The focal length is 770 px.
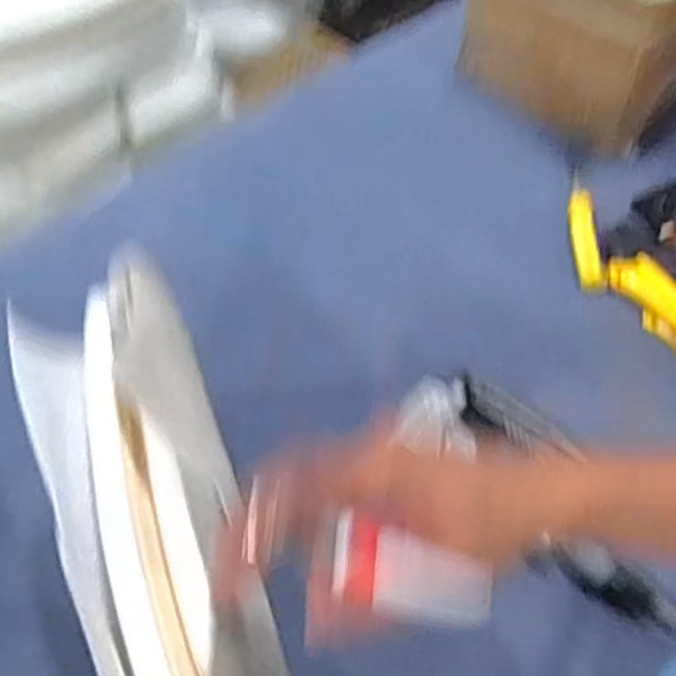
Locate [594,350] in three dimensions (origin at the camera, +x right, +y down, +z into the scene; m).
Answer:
(0.251, 0.012, 0.729)

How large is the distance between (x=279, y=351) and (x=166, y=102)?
854 millimetres

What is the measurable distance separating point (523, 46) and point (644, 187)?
8.10 inches

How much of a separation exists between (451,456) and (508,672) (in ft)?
1.003

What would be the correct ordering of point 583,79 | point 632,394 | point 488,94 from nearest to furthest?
point 632,394 → point 583,79 → point 488,94

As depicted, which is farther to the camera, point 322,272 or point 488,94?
point 488,94

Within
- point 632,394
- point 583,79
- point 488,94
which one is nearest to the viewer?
point 632,394

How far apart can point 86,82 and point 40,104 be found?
0.079 metres

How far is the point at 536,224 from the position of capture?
2.646 feet

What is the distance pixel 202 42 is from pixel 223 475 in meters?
1.173

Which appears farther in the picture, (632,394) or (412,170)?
(412,170)

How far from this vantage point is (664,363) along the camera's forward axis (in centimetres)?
71.0

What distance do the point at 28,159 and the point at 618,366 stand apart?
3.453 ft

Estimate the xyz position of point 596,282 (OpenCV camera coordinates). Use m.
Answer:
(0.262, -0.056, 0.755)

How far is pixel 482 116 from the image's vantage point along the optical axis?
898 millimetres

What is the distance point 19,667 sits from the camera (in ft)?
1.945

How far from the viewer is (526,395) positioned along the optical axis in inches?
28.37

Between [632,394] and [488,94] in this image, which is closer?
[632,394]

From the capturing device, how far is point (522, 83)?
0.829 m

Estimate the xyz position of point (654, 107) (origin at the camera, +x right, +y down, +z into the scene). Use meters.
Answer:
(0.360, -0.261, 0.854)

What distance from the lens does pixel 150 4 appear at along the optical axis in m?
1.236

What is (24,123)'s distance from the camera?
127.7 centimetres

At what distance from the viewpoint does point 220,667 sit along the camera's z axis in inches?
14.28
